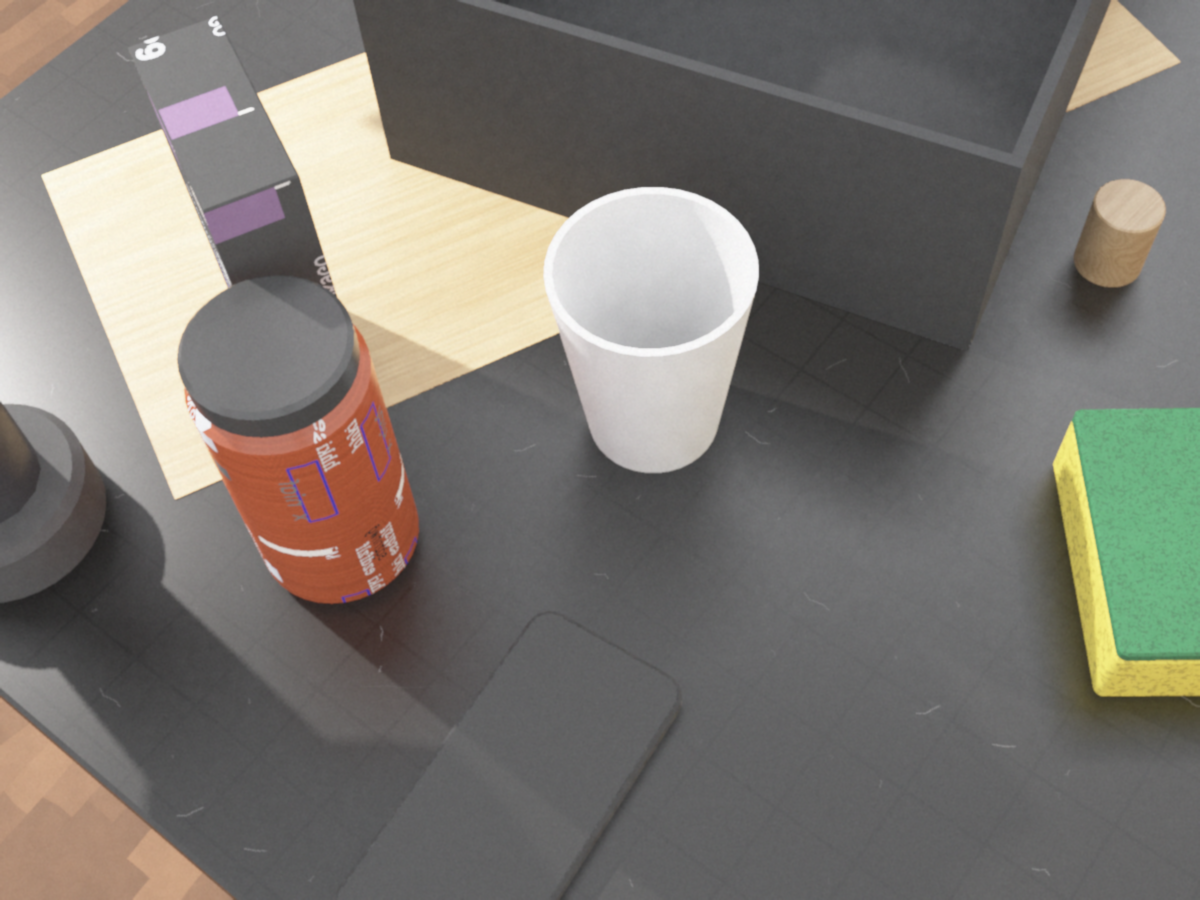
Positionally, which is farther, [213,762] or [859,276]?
[859,276]

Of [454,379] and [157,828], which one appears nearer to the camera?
[157,828]

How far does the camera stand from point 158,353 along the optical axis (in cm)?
68.0

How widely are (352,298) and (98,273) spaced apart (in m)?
0.126

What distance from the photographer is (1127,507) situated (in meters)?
0.572

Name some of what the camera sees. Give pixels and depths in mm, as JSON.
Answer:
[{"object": "cup", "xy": [652, 299], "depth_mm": 629}]

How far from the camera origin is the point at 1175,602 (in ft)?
1.803

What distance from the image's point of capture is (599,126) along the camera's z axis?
0.648m

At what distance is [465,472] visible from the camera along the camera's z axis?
0.640 meters

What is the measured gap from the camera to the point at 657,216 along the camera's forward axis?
592 millimetres

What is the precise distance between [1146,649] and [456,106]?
0.382 meters

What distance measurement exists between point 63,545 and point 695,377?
27.0 cm

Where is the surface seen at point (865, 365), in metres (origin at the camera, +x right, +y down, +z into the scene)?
(0.120, -0.038, 0.661)

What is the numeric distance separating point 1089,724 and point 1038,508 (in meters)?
0.096

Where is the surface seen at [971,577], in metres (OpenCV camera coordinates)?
(0.153, 0.052, 0.604)

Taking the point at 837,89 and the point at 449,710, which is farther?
the point at 837,89

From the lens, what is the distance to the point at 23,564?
0.595m

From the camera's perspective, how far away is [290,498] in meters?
0.530
